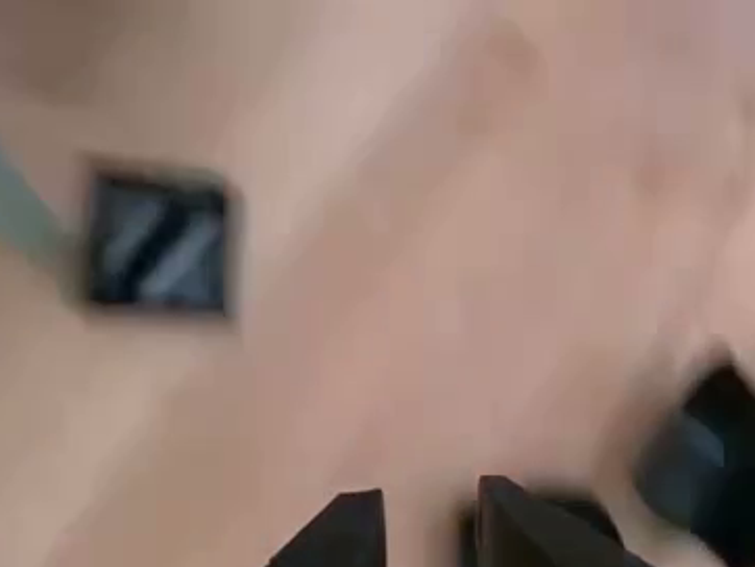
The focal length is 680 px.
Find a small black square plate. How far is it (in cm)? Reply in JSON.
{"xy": [159, 211], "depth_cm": 29.0}
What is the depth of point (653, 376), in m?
0.355
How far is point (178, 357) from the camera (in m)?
0.292
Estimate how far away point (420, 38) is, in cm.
33.7
